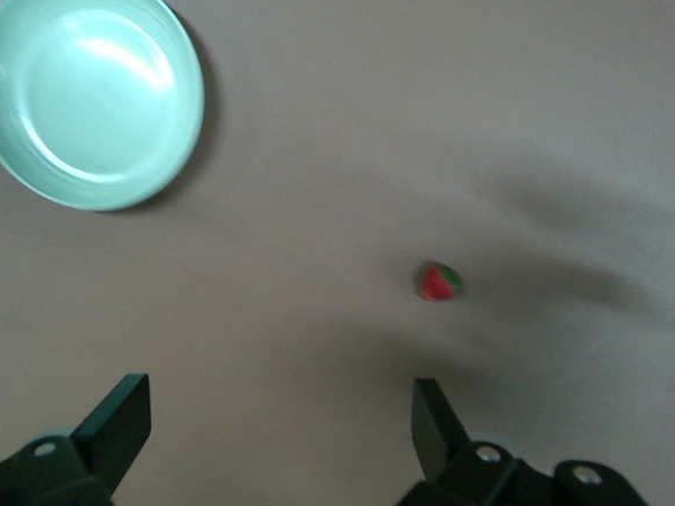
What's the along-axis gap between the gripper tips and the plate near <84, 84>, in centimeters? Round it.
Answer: 24 centimeters more.
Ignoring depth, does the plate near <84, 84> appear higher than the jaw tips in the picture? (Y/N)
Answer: Y.
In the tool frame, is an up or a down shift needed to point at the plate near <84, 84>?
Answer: Shift up.
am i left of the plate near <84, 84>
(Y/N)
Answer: N
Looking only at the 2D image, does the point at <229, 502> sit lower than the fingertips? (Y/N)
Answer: Y.
